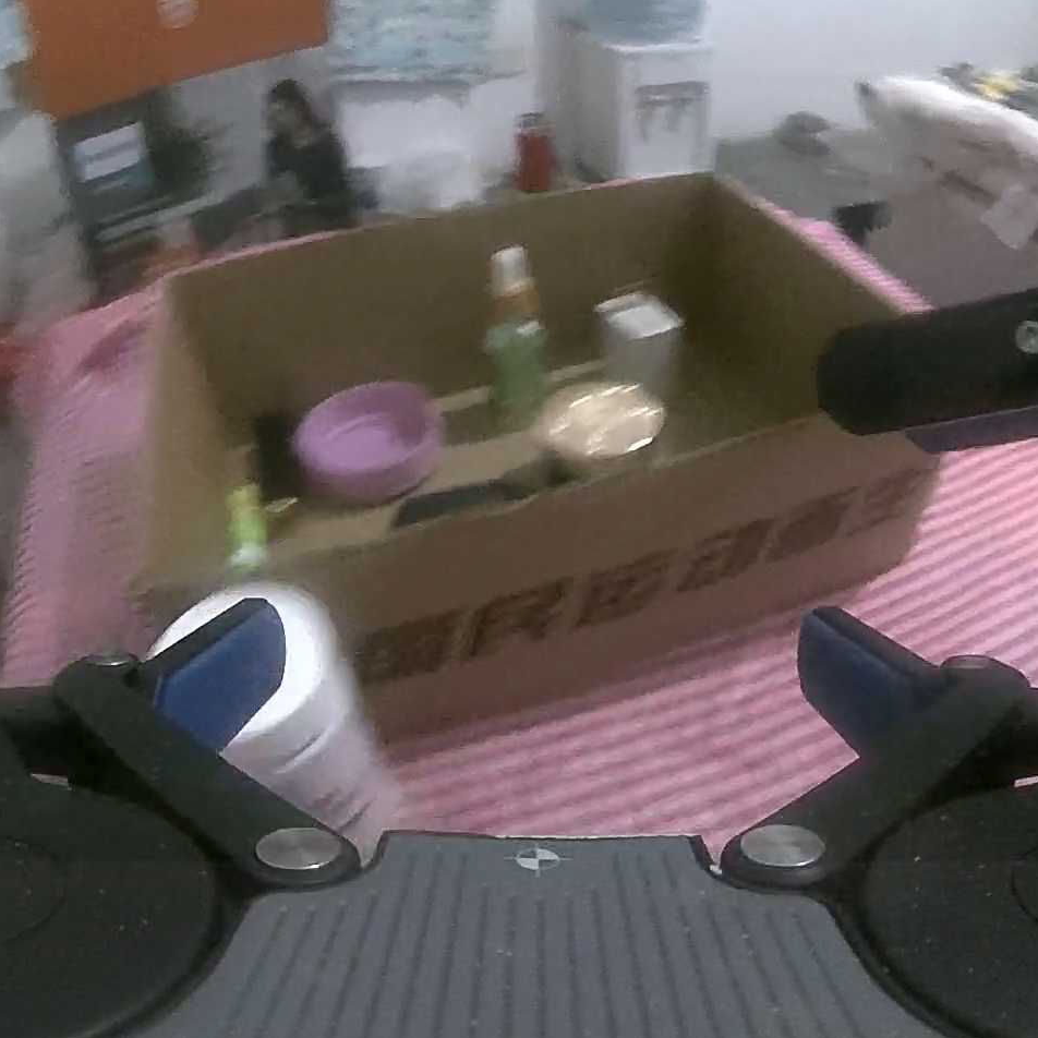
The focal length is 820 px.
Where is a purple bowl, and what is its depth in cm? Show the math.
Position in the image: (371, 444)
Edges: (303, 472), (441, 415)
Size in the image = √((441 - 303)² + (472 - 415)²) = 149 px
Real size ≈ 7.3 cm
Distance = focal length × real size / size in the image = 820 × 7.3 / 149 = 40.2 cm
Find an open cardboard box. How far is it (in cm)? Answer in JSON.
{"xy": [649, 575], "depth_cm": 27.2}
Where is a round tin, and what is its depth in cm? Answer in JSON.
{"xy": [605, 422], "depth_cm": 35.9}
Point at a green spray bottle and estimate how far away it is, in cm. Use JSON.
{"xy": [513, 346], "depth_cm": 39.9}
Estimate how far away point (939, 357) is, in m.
0.116
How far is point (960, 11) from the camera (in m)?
2.054
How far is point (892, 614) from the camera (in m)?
0.319
